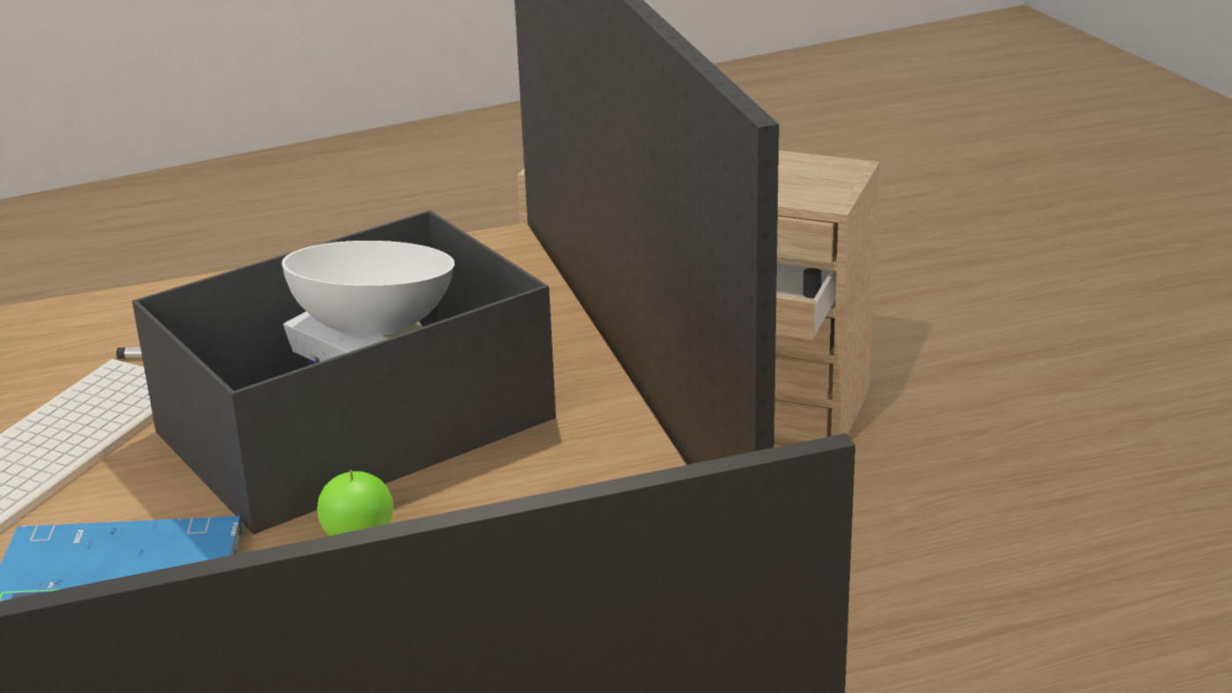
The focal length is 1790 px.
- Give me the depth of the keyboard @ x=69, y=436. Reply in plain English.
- Measured from the camera, the keyboard @ x=69, y=436 is 2.01m away.
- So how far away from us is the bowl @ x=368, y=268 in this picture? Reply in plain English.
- The camera sees the bowl @ x=368, y=268 at a depth of 2.06m.
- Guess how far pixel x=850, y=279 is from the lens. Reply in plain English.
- The camera is separated from pixel x=850, y=279 by 3.40m.
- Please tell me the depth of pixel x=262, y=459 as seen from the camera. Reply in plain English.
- Measured from the camera, pixel x=262, y=459 is 1.83m away.
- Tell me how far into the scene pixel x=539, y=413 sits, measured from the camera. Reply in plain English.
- The estimated depth of pixel x=539, y=413 from the camera is 2.03m.
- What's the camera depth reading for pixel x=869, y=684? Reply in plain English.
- The camera is separated from pixel x=869, y=684 by 2.92m.
